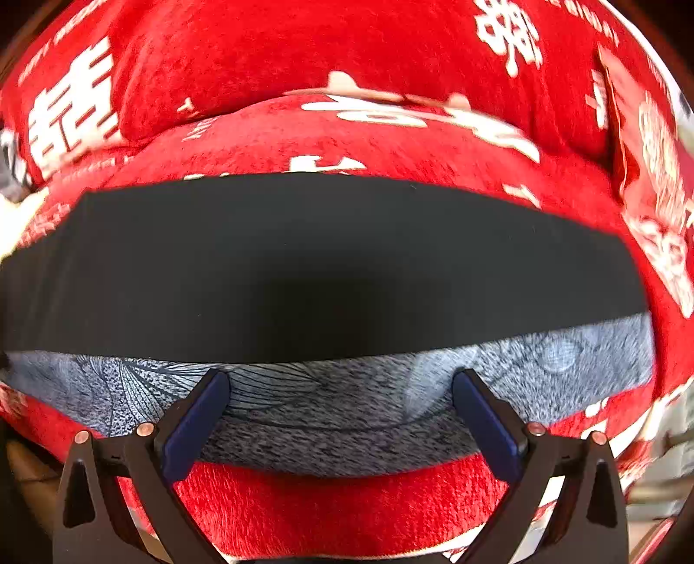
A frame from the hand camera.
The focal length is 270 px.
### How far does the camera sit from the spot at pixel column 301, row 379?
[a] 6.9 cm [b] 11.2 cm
[b] 11.2 cm

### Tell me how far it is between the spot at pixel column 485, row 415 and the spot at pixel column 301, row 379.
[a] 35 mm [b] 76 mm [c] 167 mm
[b] 76 mm

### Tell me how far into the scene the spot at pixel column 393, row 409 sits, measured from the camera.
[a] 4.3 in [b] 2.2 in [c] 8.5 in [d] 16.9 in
[a] 4.3 in

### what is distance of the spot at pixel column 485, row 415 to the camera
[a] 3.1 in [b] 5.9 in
[a] 3.1 in

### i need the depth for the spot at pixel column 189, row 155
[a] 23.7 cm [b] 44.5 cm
[a] 23.7 cm

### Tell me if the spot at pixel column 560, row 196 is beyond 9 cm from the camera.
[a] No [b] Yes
[b] Yes

